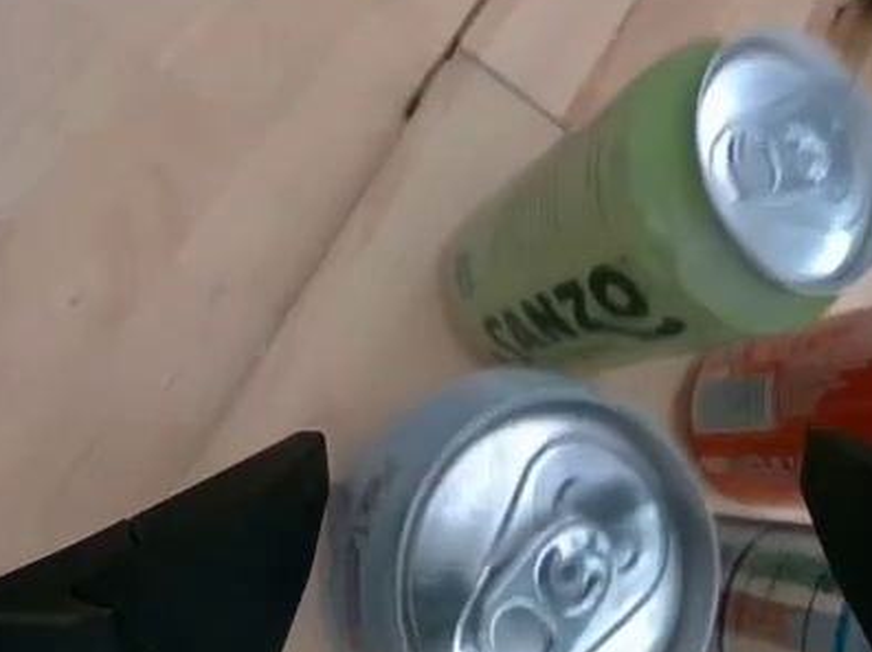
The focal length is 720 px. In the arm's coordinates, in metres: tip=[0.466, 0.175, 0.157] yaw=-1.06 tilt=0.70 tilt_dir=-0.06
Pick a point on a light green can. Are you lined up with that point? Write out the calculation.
Light green can: at (677, 242)
Going straight down, the gripper lands at: (346, 473)
Error right in the image ≈ 0.029 m
Error up in the image ≈ 0.041 m
Image right, in the arm's axes = (cos(yaw), sin(yaw)) = (cos(-1.06), sin(-1.06)) = (0.489, -0.872)
Image up, in the arm's axes = (-sin(yaw), cos(yaw)) = (0.872, 0.489)
Move = error right × image right + error up × image up = 0.029 × (0.489, -0.872) + 0.041 × (0.872, 0.489) = (0.050, -0.005) m
Target = tip + move = (0.466, 0.175) + (0.050, -0.005) = (0.516, 0.170) m
Distance to move = √(0.050² + (-0.005)²) = 0.050 m
Lined up (within 0.02 m)? 0.050 ≥ 0.02, so no
